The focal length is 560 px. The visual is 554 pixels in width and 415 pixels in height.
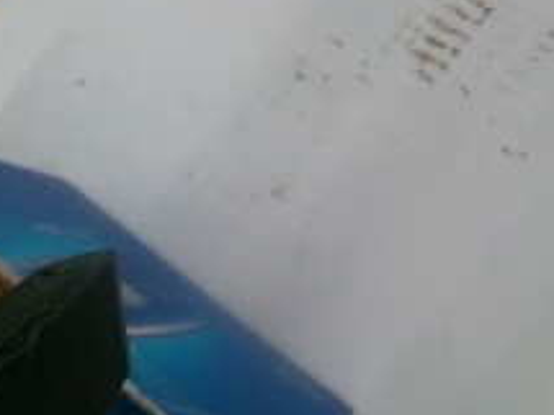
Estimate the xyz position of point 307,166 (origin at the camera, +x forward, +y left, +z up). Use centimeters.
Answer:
(35.6, -2.0, 2.6)

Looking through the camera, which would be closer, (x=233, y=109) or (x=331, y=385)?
(x=331, y=385)

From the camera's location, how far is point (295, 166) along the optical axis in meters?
0.358

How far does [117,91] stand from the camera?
15.27 inches

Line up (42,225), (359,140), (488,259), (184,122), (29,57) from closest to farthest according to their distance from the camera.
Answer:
(42,225) → (488,259) → (359,140) → (184,122) → (29,57)

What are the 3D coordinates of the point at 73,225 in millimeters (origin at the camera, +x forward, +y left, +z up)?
(310, 109, -10)

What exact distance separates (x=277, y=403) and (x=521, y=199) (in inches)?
7.40

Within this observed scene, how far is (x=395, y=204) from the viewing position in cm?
34.3

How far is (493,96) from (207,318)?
216 mm

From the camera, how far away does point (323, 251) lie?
349mm

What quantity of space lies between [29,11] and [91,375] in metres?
0.385

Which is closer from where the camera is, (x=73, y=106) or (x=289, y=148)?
(x=289, y=148)

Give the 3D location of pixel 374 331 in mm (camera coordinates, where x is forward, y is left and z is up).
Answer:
(339, -61, -76)

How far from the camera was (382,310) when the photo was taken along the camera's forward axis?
1.112 feet

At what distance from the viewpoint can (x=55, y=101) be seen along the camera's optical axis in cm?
39.7

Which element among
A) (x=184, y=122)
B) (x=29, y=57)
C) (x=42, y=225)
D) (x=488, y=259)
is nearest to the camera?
(x=42, y=225)

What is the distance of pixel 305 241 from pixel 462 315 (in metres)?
0.107

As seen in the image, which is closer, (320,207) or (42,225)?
(42,225)

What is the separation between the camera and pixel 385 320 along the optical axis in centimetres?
33.8

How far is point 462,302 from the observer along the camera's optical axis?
0.329 m

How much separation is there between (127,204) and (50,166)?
0.062 m

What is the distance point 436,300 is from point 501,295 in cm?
3.8

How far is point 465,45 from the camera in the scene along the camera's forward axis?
13.47 inches
